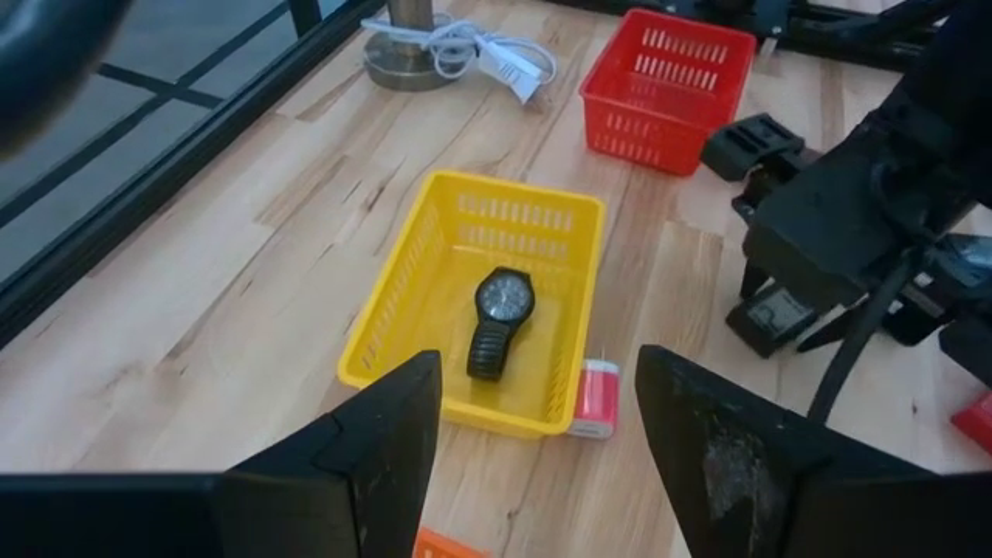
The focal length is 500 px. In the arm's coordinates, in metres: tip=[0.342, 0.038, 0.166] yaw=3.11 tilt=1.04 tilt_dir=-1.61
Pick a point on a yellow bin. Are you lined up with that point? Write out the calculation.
Yellow bin: pixel (450, 335)
Going straight down, the gripper lands at: (517, 552)
Offset right in the picture ~ -0.040 m
Offset up in the picture ~ 0.121 m
Picture right, in the arm's axes = (cos(yaw), sin(yaw)) = (cos(3.11), sin(3.11)) = (-1.000, 0.032)
Picture up, in the arm's axes = (-sin(yaw), cos(yaw)) = (-0.032, -1.000)
Move = offset right * picture right + offset up * picture up = -0.040 * (-1.000, 0.032) + 0.121 * (-0.032, -1.000) = (0.036, -0.122) m
Goal = tip + move = (0.342, 0.038) + (0.036, -0.122) = (0.378, -0.084) m
Length of the move = sqrt(0.036**2 + (-0.122)**2) = 0.127 m
Lined up (within 0.02 m)? 0.127 >= 0.02, so no
